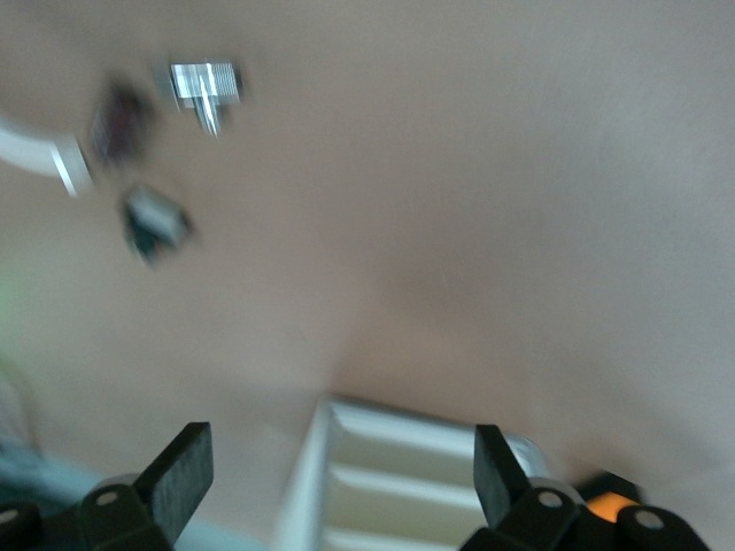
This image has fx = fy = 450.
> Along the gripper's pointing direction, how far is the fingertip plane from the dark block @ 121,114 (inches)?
7
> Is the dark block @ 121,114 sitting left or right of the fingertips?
left
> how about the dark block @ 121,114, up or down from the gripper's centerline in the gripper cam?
up
